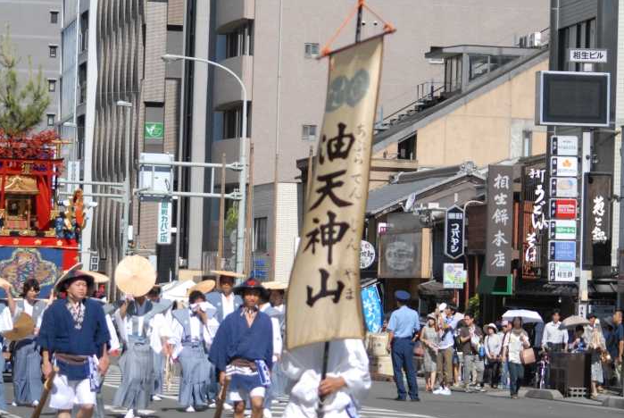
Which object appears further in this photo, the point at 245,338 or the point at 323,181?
the point at 245,338

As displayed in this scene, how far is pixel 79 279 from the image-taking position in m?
14.3

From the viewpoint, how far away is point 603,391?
31.7 metres

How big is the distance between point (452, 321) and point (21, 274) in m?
11.2

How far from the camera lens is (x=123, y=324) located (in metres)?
20.1

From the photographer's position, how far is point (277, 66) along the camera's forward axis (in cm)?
6519

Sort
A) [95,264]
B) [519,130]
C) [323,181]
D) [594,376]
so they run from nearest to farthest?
[323,181] < [594,376] < [519,130] < [95,264]

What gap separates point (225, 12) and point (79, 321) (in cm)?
5340

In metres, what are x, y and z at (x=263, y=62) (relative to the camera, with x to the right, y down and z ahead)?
(-2.19, -6.65, 64.99)

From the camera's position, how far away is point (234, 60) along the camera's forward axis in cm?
6553

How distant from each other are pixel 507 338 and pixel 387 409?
8.71 m

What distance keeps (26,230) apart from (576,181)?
1344cm

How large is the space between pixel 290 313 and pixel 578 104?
27.7 metres

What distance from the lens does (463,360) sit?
3481 cm

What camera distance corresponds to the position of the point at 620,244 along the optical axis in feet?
126

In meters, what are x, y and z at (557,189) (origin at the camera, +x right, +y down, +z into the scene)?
(6.03, -0.47, 35.34)

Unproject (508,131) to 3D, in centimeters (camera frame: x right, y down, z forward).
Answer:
(785, -308, 5747)

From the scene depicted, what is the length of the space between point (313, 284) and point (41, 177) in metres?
27.4

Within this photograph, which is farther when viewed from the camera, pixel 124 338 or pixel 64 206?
pixel 64 206

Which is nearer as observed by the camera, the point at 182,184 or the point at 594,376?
the point at 594,376

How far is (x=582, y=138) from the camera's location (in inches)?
1464

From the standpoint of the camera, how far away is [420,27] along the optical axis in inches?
2629

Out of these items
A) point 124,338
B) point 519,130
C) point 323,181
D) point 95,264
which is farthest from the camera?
point 95,264
